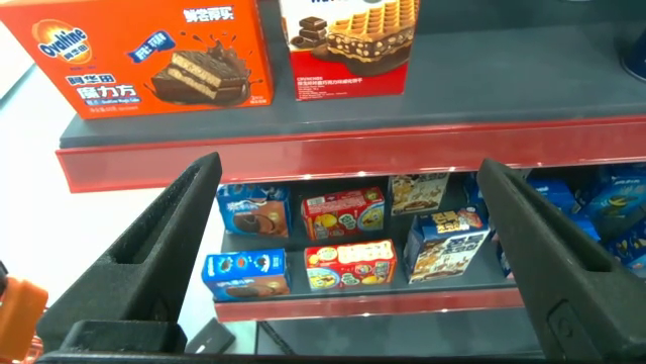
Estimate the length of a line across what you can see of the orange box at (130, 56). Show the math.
Actual size: about 16.3 cm
Opposite edges: (36, 62), (265, 48)
Size in the image = sqrt((265 - 36)^2 + (62 - 48)^2) = 229 px
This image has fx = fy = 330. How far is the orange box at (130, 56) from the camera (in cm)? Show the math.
Distance = focal length * actual size / size in the image = 330 * 16.3 / 229 = 23.5 cm
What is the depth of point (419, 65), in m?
0.309
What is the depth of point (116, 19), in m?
0.212
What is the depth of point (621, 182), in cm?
56.5
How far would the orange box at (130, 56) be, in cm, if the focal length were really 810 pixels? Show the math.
Distance = focal length * actual size / size in the image = 810 * 16.3 / 229 = 57.7 cm
